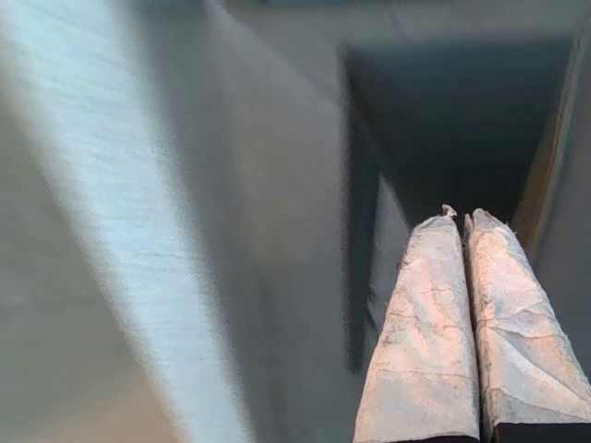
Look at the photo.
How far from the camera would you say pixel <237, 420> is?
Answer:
Depth: 38.0 centimetres.
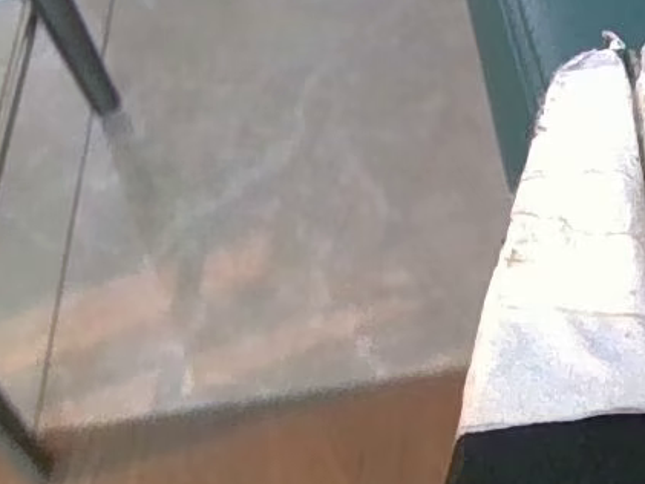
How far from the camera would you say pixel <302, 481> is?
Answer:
Depth: 88.2 centimetres.
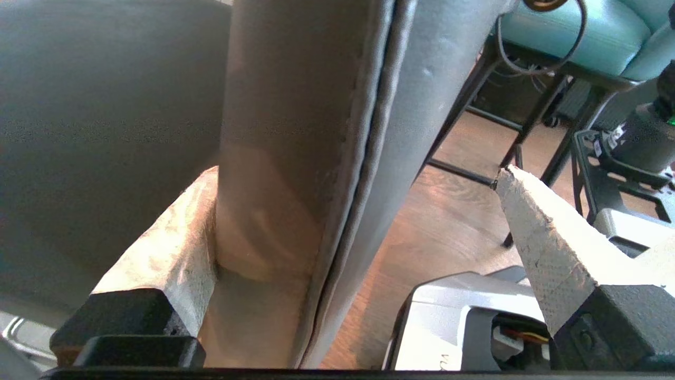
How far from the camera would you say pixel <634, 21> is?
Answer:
Depth: 66.1 centimetres.
